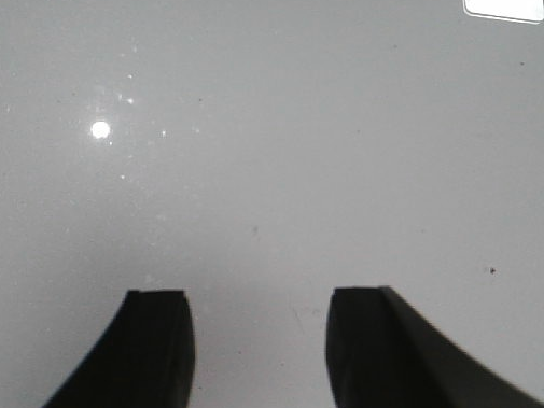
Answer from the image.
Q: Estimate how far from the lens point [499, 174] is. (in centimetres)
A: 37.4 centimetres
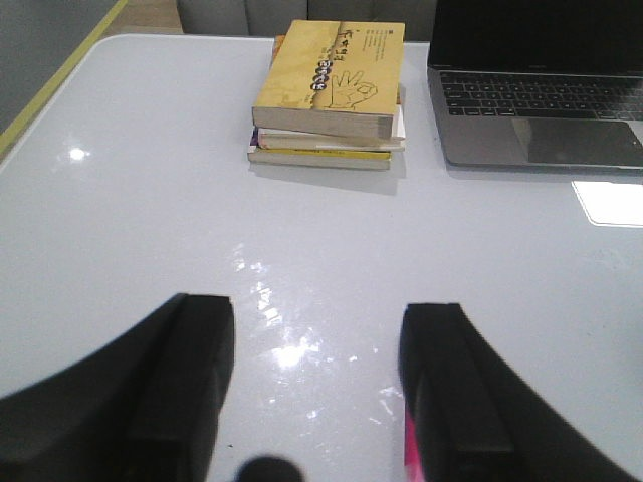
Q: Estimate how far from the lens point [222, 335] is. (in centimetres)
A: 10.1 centimetres
